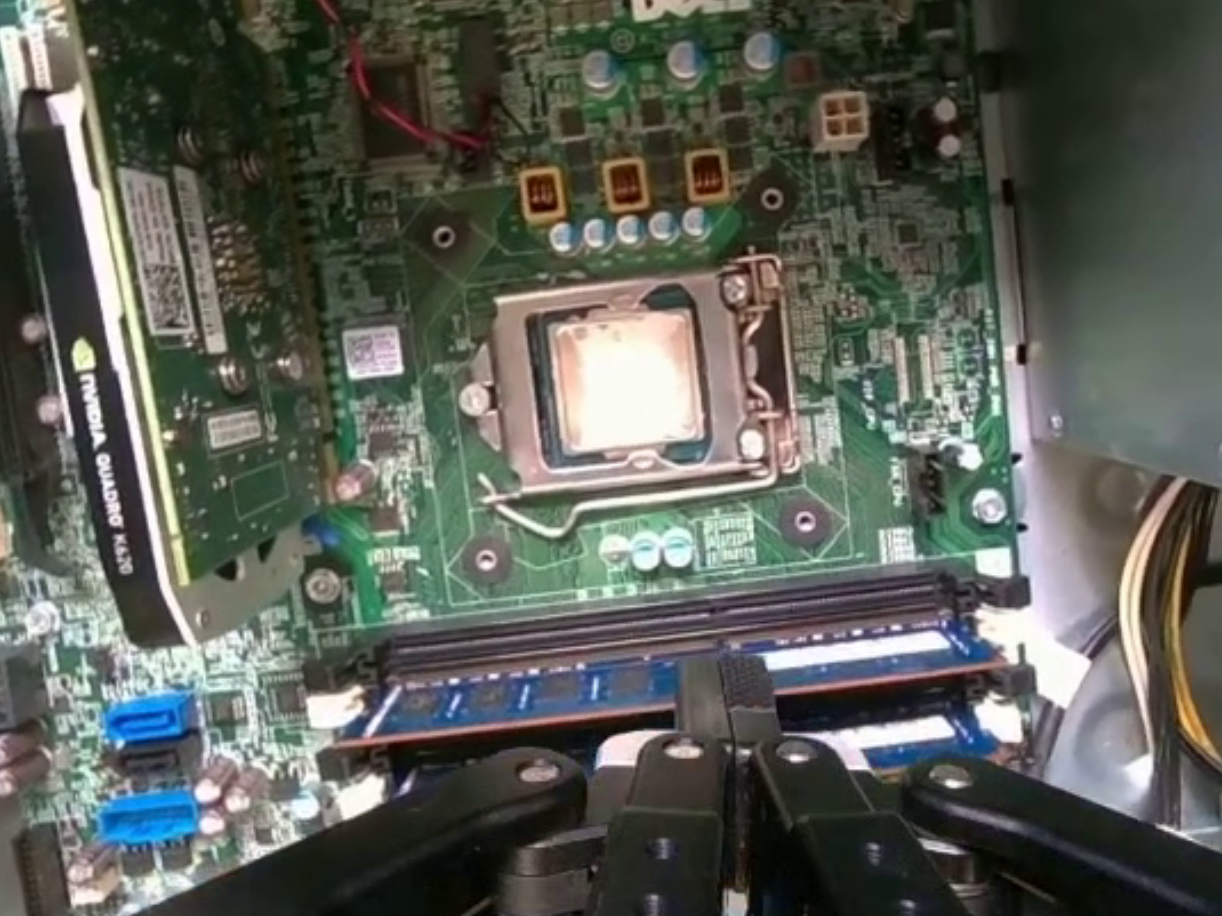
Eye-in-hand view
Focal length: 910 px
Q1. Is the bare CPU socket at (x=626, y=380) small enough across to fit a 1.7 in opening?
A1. Yep

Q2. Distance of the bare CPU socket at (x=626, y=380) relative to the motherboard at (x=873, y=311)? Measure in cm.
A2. Roughly 5.9 cm

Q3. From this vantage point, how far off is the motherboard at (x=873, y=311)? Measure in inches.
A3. Roughly 8.2 in

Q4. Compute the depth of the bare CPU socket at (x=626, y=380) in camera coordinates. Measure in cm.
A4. Roughly 20.4 cm

